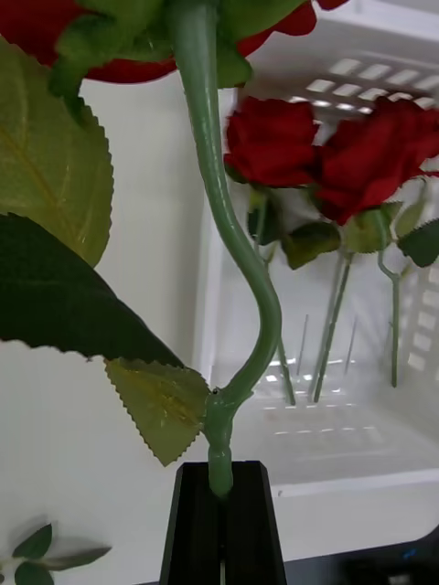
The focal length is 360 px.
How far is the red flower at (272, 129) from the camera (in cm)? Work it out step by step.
True size ≈ 6.7 cm
Endpoints: (267, 185), (275, 99)
Apparent size = √((275 - 267)² + (185 - 99)²) = 86 px
Depth = focal length × true size / apparent size = 360 × 6.7 / 86 = 28.0 cm
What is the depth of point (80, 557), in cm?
42.7
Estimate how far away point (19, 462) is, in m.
0.38
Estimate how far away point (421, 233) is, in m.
0.29
